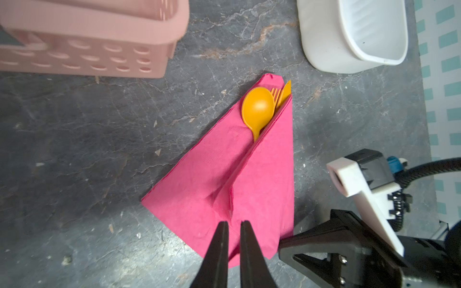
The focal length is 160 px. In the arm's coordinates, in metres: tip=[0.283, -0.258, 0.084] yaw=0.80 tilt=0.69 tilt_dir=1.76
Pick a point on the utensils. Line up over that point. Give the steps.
Utensils: at (264, 104)
Spot straight below the gripper: (200, 199)
Gap right in the picture: about 0.066 m
Gap up in the picture: about 0.093 m
Picture right, in the arm's axes = (cos(yaw), sin(yaw)) = (cos(0.80), sin(0.80)) = (0.697, 0.717)
Picture up, in the arm's axes = (-sin(yaw), cos(yaw)) = (-0.717, 0.697)
Move = gap right * picture right + gap up * picture up = 0.066 * (0.697, 0.717) + 0.093 * (-0.717, 0.697) = (-0.021, 0.112) m
Target = tip + move = (0.283, -0.258) + (-0.021, 0.112) = (0.262, -0.146) m
Distance to move = sqrt((-0.021)^2 + 0.112^2) = 0.114 m
Lined up already (within 0.02 m)? 0.114 >= 0.02, so no
